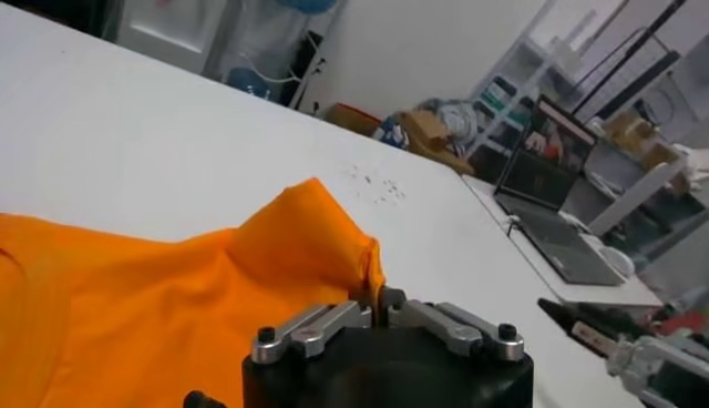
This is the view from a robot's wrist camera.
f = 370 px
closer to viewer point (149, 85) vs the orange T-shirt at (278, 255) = the orange T-shirt at (278, 255)
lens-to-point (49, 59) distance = 36.9cm
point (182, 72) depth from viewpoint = 49.7cm
